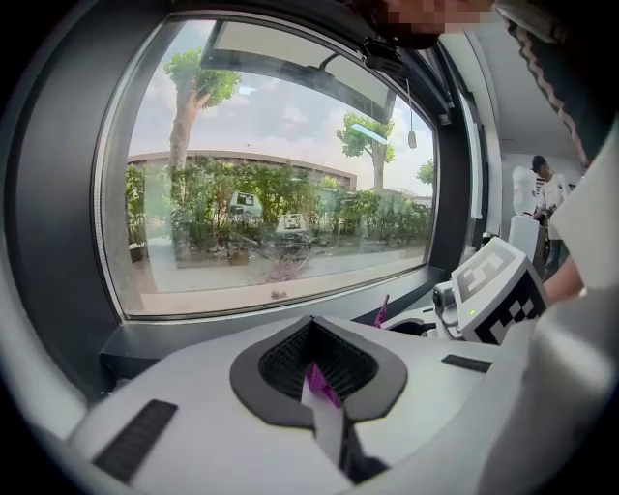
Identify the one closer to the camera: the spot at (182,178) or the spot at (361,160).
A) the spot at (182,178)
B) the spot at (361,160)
A
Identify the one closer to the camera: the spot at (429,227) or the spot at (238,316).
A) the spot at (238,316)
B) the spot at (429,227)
A
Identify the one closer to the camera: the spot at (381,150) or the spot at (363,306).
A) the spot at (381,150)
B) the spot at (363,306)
B
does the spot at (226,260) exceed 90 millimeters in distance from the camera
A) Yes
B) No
A
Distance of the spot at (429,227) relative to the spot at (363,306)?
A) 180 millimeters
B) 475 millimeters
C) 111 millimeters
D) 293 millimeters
B
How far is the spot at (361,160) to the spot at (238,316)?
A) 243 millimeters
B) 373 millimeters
B
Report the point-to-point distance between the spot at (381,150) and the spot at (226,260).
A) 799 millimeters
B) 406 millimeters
B
